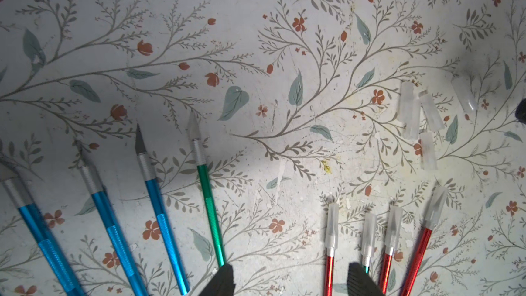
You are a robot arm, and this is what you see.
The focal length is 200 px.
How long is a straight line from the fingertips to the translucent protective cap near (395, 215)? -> 6.5 inches
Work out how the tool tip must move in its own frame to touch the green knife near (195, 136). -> 3.1 inches to the left, 1.0 inches up and 3.9 inches forward
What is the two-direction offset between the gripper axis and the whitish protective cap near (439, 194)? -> 6.7 inches to the right and 2.0 inches down
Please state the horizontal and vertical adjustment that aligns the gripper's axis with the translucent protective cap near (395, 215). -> 4.5 inches to the right and 2.4 inches down
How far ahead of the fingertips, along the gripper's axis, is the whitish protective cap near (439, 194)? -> 4.9 inches
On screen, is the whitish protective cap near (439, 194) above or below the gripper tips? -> above
